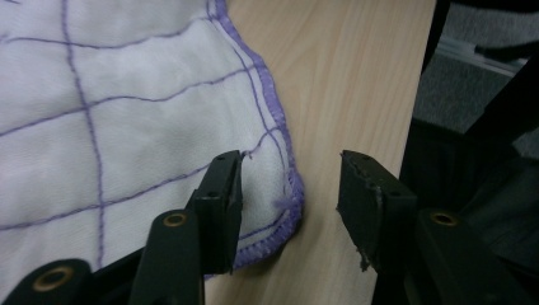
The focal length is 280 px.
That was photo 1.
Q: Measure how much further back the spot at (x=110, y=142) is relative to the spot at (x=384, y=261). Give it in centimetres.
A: Roughly 5.7 centimeters
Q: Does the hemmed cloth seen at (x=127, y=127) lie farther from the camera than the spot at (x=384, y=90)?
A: No
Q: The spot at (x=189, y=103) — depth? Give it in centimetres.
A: Roughly 14.2 centimeters
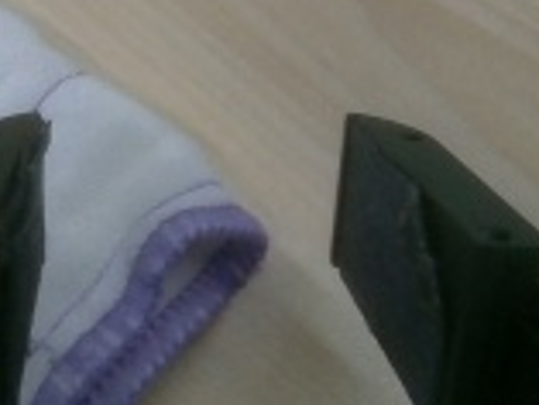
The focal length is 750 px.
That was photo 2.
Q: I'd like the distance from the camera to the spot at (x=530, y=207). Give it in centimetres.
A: Roughly 14.8 centimeters
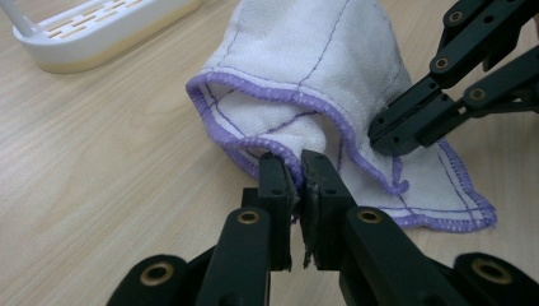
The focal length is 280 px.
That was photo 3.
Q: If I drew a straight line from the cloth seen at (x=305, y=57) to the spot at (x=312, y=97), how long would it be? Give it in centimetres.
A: Roughly 1.8 centimeters
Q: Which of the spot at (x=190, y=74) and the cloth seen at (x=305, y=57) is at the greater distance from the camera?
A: The spot at (x=190, y=74)
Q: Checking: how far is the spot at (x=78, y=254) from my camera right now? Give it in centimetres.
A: Roughly 13.1 centimeters
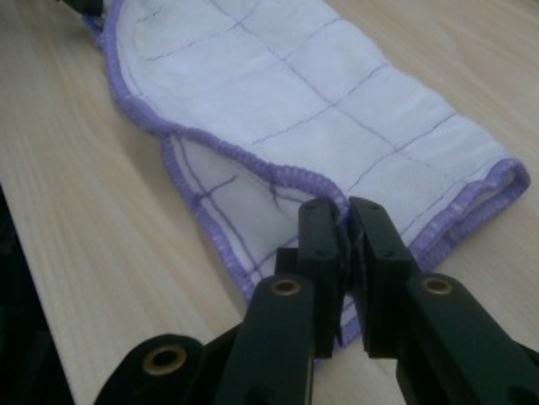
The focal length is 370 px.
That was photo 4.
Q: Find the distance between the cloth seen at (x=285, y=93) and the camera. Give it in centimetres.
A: Roughly 19.9 centimeters
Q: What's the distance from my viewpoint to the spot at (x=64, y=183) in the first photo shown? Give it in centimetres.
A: Roughly 12.0 centimeters
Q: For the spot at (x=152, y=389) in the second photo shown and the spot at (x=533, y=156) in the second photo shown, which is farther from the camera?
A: The spot at (x=533, y=156) in the second photo shown
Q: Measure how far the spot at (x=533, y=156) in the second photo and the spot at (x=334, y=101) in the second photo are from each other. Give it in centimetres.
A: Roughly 3.8 centimeters
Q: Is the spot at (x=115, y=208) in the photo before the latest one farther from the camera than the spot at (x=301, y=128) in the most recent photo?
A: No
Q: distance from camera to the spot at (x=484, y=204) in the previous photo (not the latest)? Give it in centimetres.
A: Roughly 15.4 centimeters
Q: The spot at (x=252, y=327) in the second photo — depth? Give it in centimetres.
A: Roughly 13.5 centimeters
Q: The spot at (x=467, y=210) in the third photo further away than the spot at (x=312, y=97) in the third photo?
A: Yes
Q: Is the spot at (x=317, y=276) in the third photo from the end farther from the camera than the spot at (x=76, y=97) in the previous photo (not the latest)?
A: No
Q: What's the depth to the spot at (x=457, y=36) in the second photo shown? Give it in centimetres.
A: Roughly 15.8 centimeters
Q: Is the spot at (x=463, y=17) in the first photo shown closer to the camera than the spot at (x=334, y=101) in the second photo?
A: No
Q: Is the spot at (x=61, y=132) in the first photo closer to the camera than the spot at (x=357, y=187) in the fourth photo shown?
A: Yes
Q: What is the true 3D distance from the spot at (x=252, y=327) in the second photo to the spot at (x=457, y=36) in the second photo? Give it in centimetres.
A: Roughly 7.3 centimeters
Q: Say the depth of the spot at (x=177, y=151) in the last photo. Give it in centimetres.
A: Roughly 18.0 centimeters
